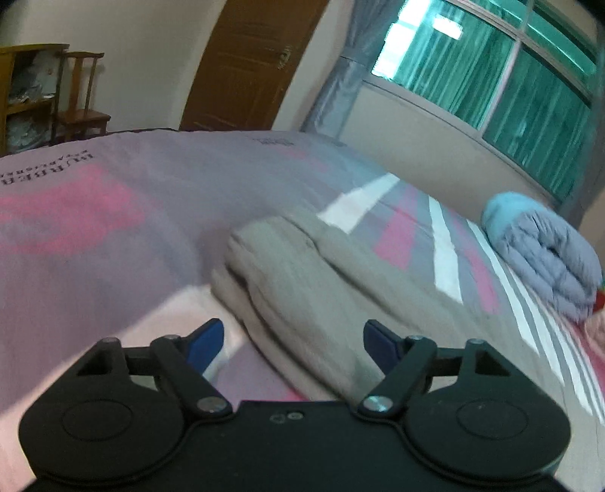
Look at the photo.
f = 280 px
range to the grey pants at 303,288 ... 0.201 metres
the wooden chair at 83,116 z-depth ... 1.106 metres
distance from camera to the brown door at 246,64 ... 1.616 metres
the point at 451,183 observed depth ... 1.492 metres
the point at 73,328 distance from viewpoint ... 0.125 metres
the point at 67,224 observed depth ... 0.184 metres
